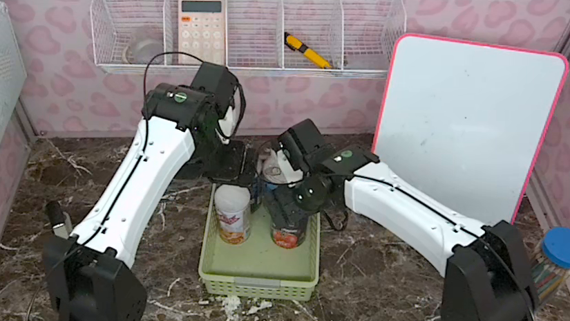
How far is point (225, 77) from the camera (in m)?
0.730
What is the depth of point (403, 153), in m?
0.947
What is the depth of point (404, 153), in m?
0.949
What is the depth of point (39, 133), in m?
1.272
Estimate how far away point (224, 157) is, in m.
0.788
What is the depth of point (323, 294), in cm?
96.6
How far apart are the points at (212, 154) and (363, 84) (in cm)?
56.6
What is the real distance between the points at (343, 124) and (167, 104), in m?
0.706
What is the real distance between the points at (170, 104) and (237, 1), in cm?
42.7
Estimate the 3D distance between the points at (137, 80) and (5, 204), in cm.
40.6
